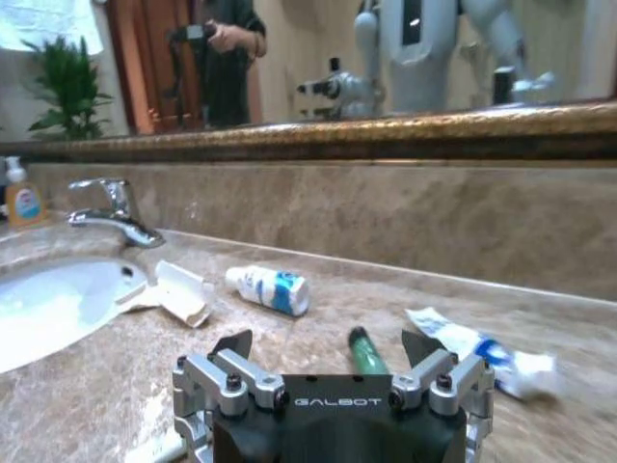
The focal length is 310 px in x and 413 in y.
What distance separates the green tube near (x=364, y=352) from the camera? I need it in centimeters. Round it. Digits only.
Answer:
33
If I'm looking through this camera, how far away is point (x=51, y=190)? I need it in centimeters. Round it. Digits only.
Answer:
108
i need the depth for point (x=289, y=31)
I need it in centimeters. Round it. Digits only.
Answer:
233
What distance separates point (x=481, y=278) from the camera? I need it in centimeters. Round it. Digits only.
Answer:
44
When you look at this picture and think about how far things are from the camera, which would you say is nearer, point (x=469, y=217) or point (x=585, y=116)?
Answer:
point (x=585, y=116)
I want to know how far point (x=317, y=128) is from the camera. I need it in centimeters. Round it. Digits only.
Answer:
52
